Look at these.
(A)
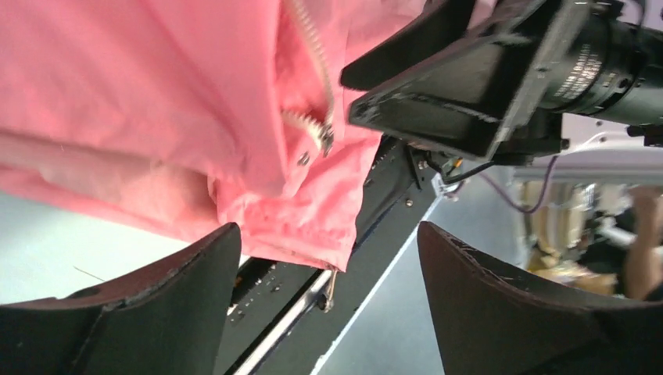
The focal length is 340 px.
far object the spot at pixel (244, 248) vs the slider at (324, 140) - The spot at pixel (244, 248)
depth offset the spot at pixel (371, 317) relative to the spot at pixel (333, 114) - 19.5 centimeters
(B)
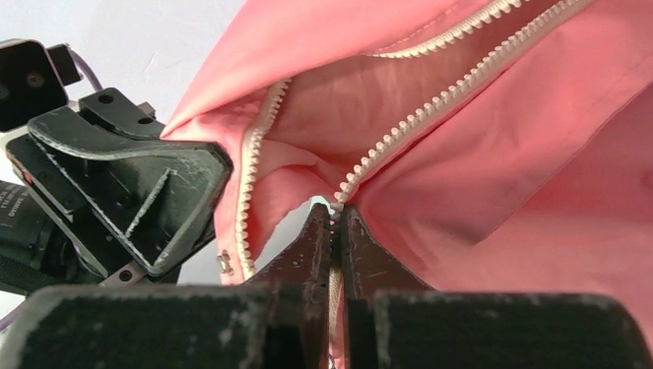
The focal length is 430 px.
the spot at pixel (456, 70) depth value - 18.2 centimeters
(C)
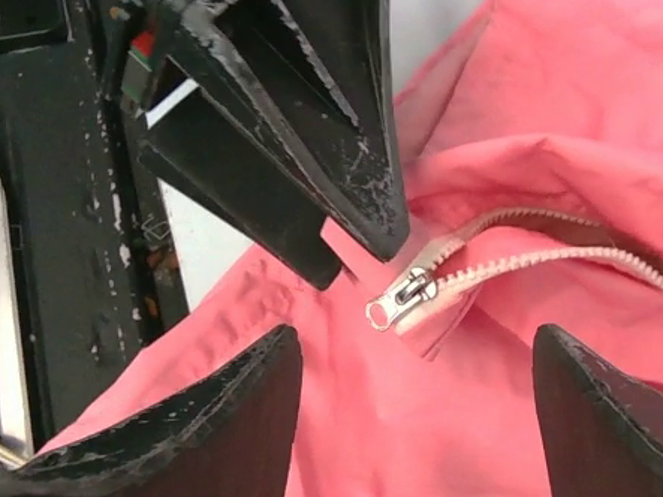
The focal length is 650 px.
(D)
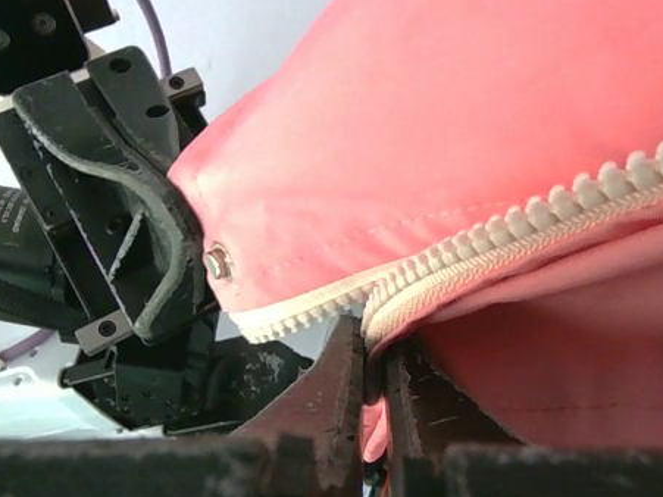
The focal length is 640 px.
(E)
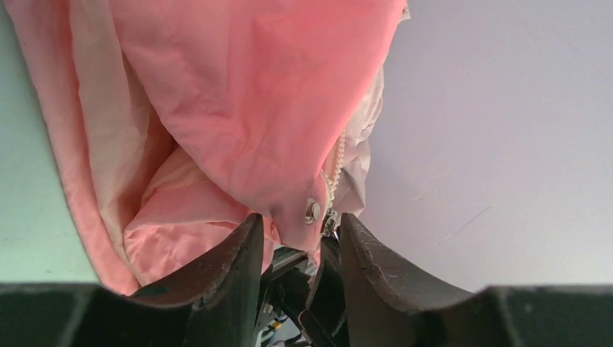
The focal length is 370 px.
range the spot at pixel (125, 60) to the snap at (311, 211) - 9.2 centimeters
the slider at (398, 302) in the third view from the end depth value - 21.0 centimeters
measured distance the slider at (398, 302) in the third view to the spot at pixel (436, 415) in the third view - 7.6 centimeters
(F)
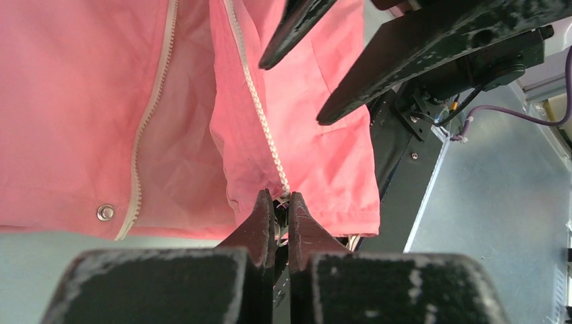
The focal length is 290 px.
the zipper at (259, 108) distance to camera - 15.2 centimeters
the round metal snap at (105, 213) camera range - 18.2 centimeters
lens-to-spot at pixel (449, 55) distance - 12.9 centimeters
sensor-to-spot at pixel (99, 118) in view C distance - 34.2 centimeters
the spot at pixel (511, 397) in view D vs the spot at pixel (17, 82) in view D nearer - The spot at pixel (511, 397) in view D
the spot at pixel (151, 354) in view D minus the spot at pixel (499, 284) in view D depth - 22.9 centimeters
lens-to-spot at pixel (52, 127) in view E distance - 13.0 centimeters
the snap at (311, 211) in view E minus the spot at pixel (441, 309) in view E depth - 10.4 centimeters
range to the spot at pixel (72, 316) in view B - 3.4 centimeters
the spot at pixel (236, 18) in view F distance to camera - 15.2 centimeters
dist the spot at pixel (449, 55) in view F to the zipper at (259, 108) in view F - 9.2 centimeters
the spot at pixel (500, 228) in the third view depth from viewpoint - 21.9 centimeters
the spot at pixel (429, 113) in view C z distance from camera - 32.9 centimeters
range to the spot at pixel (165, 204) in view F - 21.6 centimeters
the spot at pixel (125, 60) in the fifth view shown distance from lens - 14.0 centimeters
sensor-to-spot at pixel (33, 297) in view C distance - 29.9 centimeters
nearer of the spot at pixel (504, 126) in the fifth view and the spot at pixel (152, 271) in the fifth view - The spot at pixel (152, 271) in the fifth view
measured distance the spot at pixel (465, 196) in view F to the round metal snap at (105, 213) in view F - 45.7 centimeters
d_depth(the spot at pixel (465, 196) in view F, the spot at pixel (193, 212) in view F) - 20.9 centimeters
